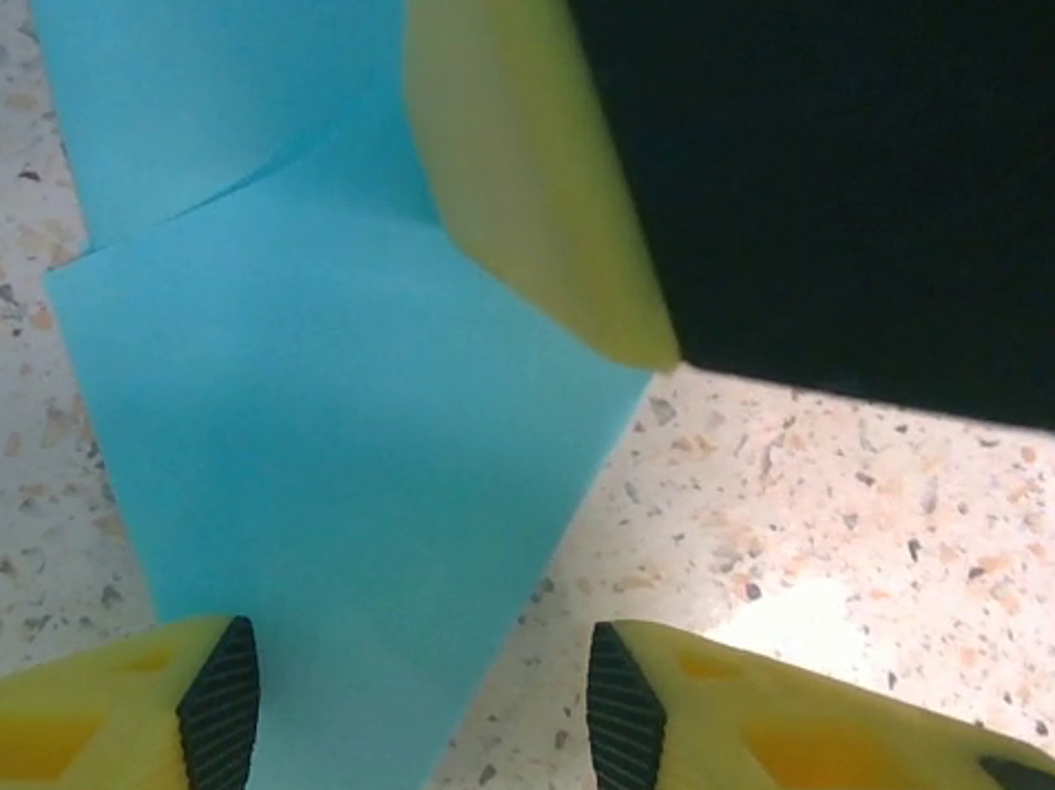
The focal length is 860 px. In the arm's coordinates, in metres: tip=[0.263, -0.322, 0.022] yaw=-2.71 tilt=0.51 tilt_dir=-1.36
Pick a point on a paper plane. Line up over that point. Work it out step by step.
Paper plane: at (335, 414)
Spot straight below the gripper: (412, 628)
Error right in the image ≈ -0.009 m
Error up in the image ≈ 0.026 m
Image right, in the arm's axes = (cos(yaw), sin(yaw)) = (cos(-2.71), sin(-2.71)) = (-0.908, -0.418)
Image up, in the arm's axes = (-sin(yaw), cos(yaw)) = (0.418, -0.908)
Move = error right × image right + error up × image up = -0.009 × (-0.908, -0.418) + 0.026 × (0.418, -0.908) = (0.019, -0.020) m
Target = tip + move = (0.263, -0.322) + (0.019, -0.020) = (0.282, -0.342) m
Distance to move = √(0.019² + (-0.020)²) = 0.028 m
Lined up before the move (within 0.02 m)? 0.028 ≥ 0.02, so no
